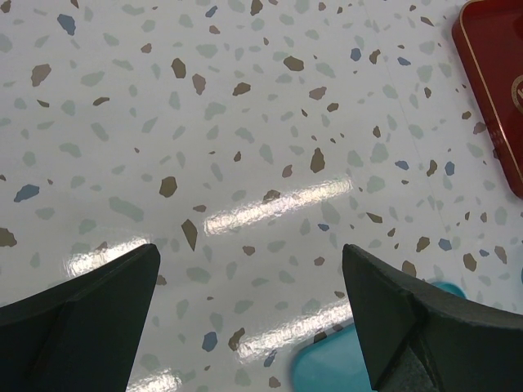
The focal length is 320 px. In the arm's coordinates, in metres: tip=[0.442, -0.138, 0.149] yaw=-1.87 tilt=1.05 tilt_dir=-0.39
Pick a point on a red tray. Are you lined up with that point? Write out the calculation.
Red tray: pixel (487, 30)
Going straight down, the gripper lands at: (229, 256)
Gap right in the image ~ 0.296 m
Gap up in the image ~ 0.264 m
Image right, in the arm's axes = (cos(yaw), sin(yaw)) = (cos(-1.87), sin(-1.87)) = (-0.295, -0.956)
Image up, in the arm's axes = (-sin(yaw), cos(yaw)) = (0.956, -0.295)
Move = gap right * image right + gap up * image up = 0.296 * (-0.295, -0.956) + 0.264 * (0.956, -0.295) = (0.165, -0.361) m
Goal = tip + move = (0.442, -0.138) + (0.165, -0.361) = (0.607, -0.499) m
Distance to move = sqrt(0.165**2 + (-0.361)**2) = 0.397 m
Lined up (within 0.02 m)? 0.397 >= 0.02, so no
